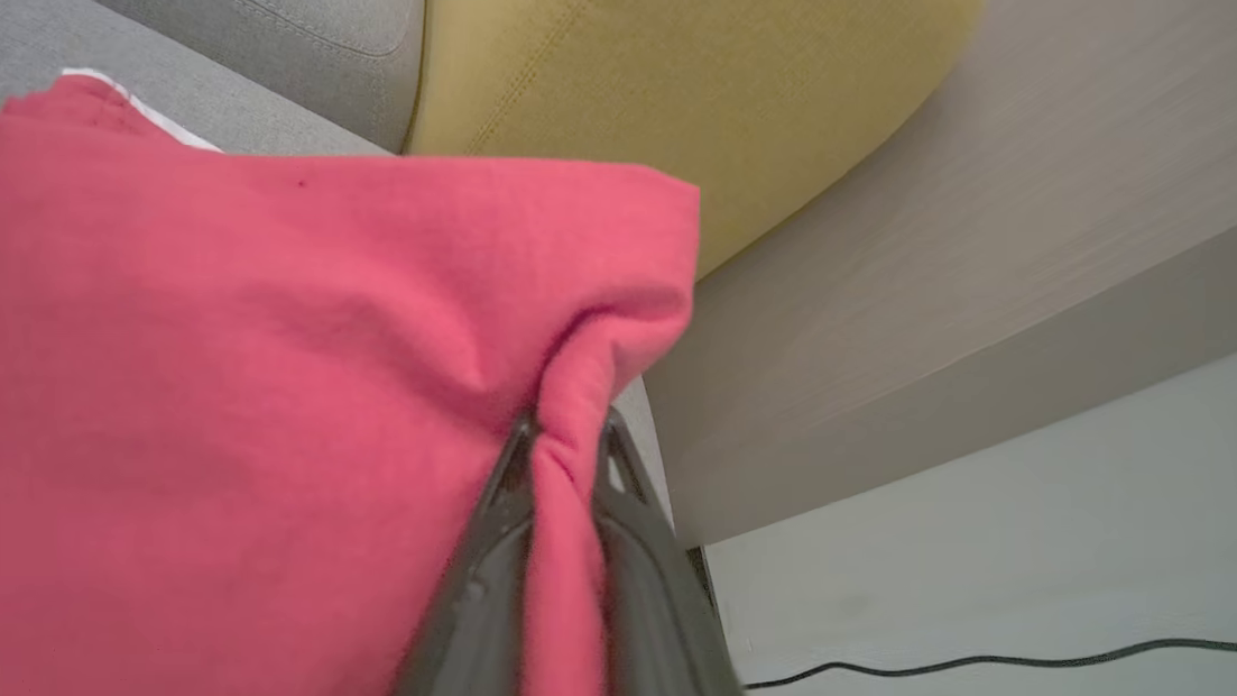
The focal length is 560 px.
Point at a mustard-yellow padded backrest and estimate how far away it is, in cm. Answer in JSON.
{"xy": [711, 54], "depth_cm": 35.7}
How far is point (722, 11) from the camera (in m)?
0.34
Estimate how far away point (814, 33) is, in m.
0.35
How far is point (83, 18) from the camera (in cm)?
24.6
